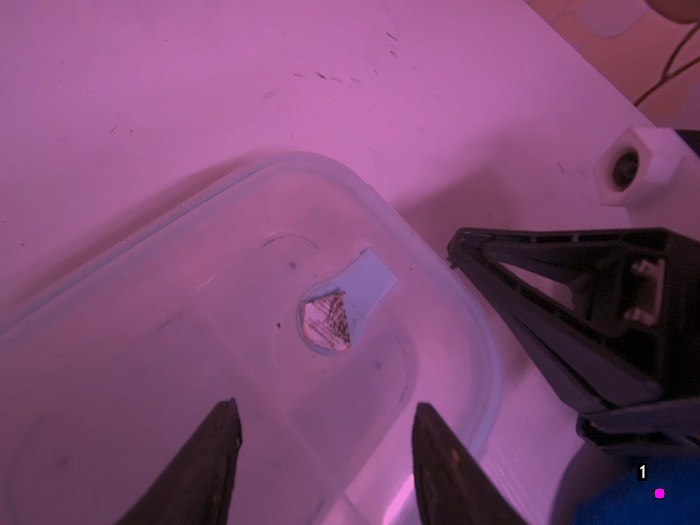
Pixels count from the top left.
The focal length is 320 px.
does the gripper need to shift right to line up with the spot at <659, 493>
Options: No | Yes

Yes

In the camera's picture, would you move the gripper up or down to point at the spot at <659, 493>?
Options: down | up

down

